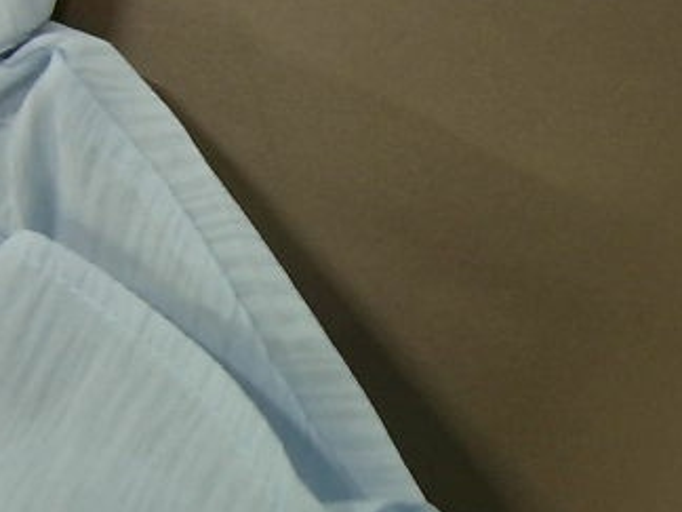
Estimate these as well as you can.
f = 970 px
Prompt: What's the straight distance from pixel (636, 306) over to pixel (539, 371)? Use centimetres.
Response: roughly 2.4 cm

Prompt: Checking: how far is pixel (514, 310) from my camera right now? Use centimetres.
Response: roughly 20.4 cm

Prompt: Checking: how far is pixel (344, 502) from my camera right now? Use centimetres.
Response: roughly 18.2 cm

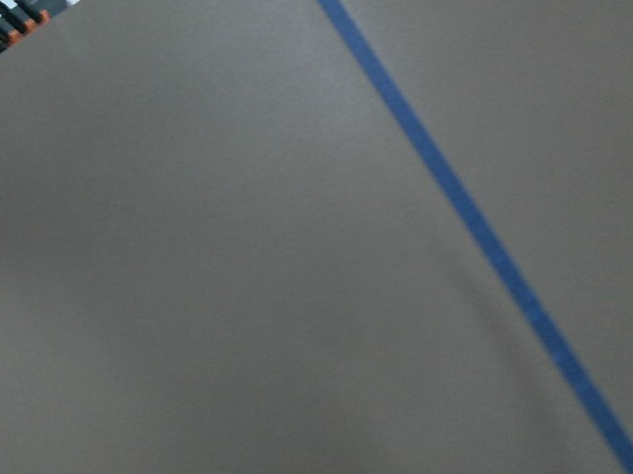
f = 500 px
Prompt: What's the straight distance from pixel (508, 105) over to pixel (545, 121)? Use centimetres.
Response: roughly 1.9 cm

Prompt: Checking: how far is pixel (576, 74) from my camera right now? Use centimetres.
Response: roughly 25.5 cm

Prompt: Checking: how far is pixel (290, 334) from my camera right now? Use centimetres.
Response: roughly 25.3 cm

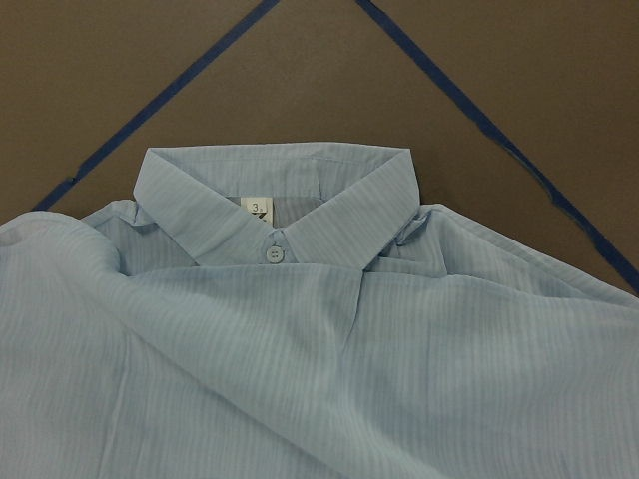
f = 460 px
Prompt: What's the straight distance from pixel (540, 44) over to pixel (390, 51)? Use centimetres.
Response: roughly 10.4 cm

Prompt: Checking: how far is pixel (620, 182) from my camera right now? Use centimetres.
Response: roughly 30.6 cm

Prompt: Checking: how far is pixel (538, 121) from my camera right now? Use centimetres.
Response: roughly 31.8 cm

